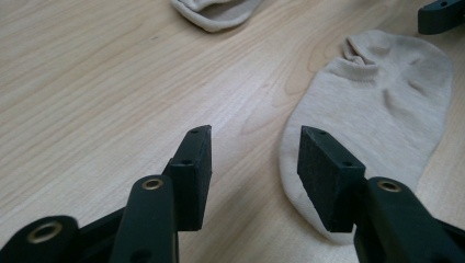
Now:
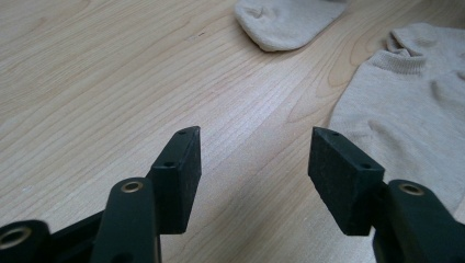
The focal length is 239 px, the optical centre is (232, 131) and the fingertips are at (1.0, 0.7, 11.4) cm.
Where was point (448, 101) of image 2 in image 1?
[398, 110]
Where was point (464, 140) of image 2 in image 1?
[412, 149]
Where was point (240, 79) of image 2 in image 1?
[194, 88]
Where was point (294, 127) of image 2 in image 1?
[248, 139]
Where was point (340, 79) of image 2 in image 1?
[297, 87]
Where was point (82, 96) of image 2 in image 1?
[15, 108]
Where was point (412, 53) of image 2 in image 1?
[366, 61]
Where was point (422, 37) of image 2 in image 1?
[376, 45]
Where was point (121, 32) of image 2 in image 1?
[64, 34]
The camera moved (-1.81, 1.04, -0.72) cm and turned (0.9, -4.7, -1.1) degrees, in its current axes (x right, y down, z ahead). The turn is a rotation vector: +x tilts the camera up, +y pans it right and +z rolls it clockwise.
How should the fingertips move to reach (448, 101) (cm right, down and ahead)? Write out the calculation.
Same point in image 1: (398, 110)
Lens distortion: small
With the camera's turn undone = (398, 110) rotated by (-0.9, 4.7, 1.1) degrees = (429, 116)
Shift in x = 429 - 448 = -19 px
Pixels from centre = 429 - 232 = 197 px
Depth = (focal length * move right - pixels from centre * move ahead) / shift = (239 * (-1.81) - 197 * (-0.72)) / (-19) = (-432.59 - (-141.84)) / (-19) = -290.75 / (-19) = 15.3 cm
Right of the camera = (x - centre x) * depth / focal length = (448 - 232) * 15.3 / 239 = 13.8 cm
Down from the camera = (y - centre y) * depth / focal length = (101 - 131) * 15.3 / 239 = -1.9 cm
From the fingertips = (right, down, depth) - fingertips = (13.8, -1.9, 15.3) - (1.0, 0.7, 11.4) = (12.8, -2.6, 3.9) cm
Between the fingers? no
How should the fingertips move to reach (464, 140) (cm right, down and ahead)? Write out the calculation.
Same point in image 1: (412, 149)
Lens distortion: small
With the camera's turn undone = (412, 149) rotated by (-0.9, 4.7, 1.1) degrees = (445, 158)
Shift in x = 445 - 464 = -19 px
Pixels from centre = 445 - 232 = 213 px
Depth = (focal length * move right - pixels from centre * move ahead) / shift = (239 * (-1.81) - 213 * (-0.72)) / (-19) = (-432.59 - (-153.36)) / (-19) = -279.23 / (-19) = 14.7 cm
Right of the camera = (x - centre x) * depth / focal length = (464 - 232) * 14.7 / 239 = 14.3 cm
Down from the camera = (y - centre y) * depth / focal length = (140 - 131) * 14.7 / 239 = 0.6 cm
From the fingertips = (right, down, depth) - fingertips = (14.3, 0.6, 14.7) - (1.0, 0.7, 11.4) = (13.3, -0.1, 3.3) cm
Between the fingers? no
